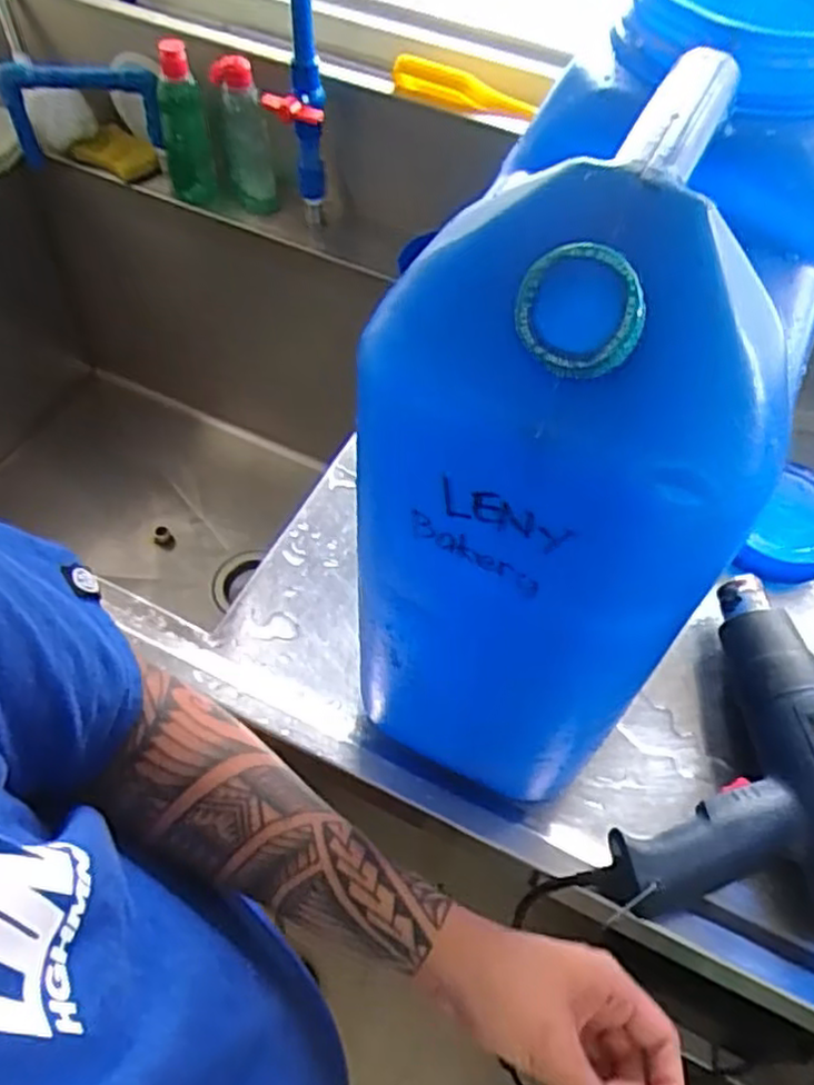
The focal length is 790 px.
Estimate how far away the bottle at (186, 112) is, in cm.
91.8
